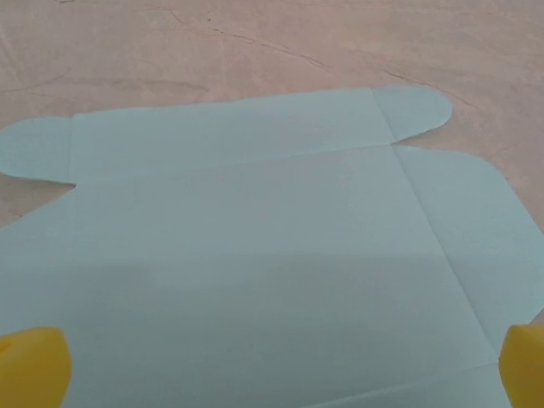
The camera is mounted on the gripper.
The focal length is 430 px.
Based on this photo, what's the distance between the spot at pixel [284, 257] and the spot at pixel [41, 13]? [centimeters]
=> About 21.4 centimetres, straight-line.
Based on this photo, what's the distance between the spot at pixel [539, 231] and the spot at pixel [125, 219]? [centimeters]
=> About 17.0 centimetres, straight-line.
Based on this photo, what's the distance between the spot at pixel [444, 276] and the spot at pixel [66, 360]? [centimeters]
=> About 13.0 centimetres, straight-line.
